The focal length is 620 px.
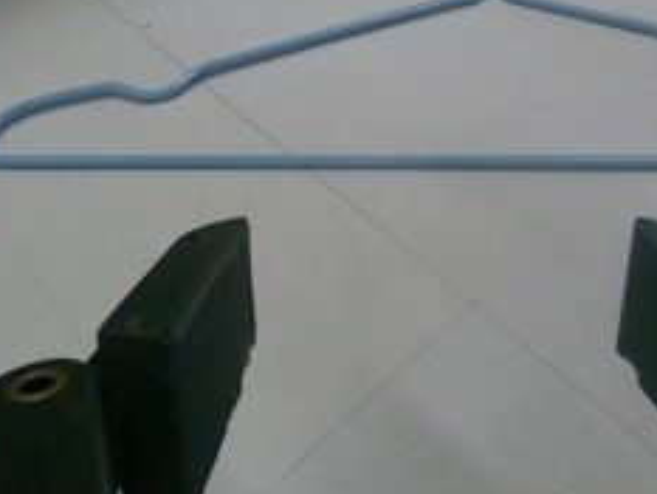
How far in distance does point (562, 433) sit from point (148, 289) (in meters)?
0.122

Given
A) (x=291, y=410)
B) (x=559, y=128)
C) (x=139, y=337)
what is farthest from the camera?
(x=559, y=128)

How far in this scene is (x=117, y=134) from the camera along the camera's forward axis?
0.241m

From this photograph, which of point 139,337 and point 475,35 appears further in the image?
point 475,35

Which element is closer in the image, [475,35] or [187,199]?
[187,199]

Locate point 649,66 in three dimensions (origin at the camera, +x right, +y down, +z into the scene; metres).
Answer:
(0.128, -0.072, 0.231)

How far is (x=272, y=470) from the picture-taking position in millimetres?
162

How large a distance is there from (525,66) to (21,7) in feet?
0.770

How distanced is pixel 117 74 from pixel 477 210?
16.2 cm

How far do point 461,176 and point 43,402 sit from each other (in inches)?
6.59

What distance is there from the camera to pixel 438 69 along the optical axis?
243mm

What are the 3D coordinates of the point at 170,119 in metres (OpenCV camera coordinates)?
(-0.061, -0.049, 0.243)

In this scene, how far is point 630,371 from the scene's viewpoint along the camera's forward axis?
16.4 centimetres

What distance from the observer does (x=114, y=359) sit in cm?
7.0

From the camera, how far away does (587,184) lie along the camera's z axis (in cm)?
20.2

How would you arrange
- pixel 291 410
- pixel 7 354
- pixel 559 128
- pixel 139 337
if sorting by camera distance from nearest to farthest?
pixel 139 337, pixel 291 410, pixel 7 354, pixel 559 128

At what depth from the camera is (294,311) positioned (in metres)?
0.187

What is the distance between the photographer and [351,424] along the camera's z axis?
0.166 metres

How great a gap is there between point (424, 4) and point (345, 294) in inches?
5.82

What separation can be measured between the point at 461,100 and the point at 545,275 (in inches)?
3.25

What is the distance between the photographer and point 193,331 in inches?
2.89

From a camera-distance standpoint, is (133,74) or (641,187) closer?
(641,187)

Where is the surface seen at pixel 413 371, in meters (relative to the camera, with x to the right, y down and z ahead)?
(0.024, 0.035, 0.172)
